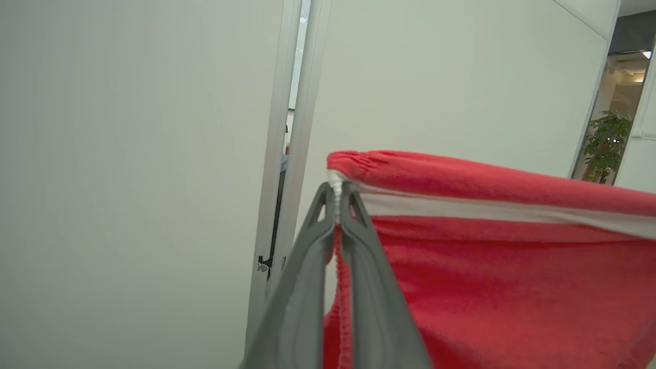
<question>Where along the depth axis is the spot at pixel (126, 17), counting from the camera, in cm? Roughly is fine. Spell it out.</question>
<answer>thirty-six centimetres</answer>
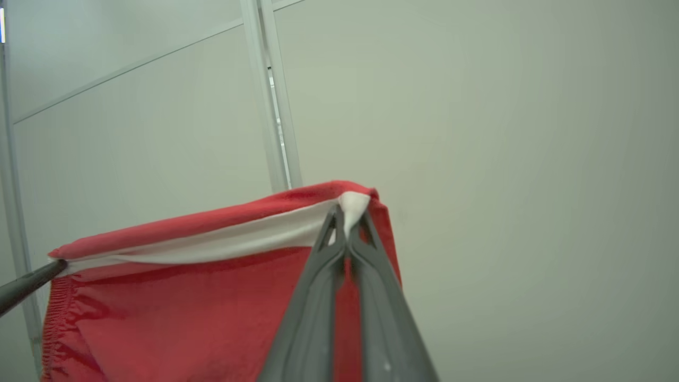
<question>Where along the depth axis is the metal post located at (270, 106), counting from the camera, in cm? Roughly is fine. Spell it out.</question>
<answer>fifty-seven centimetres</answer>
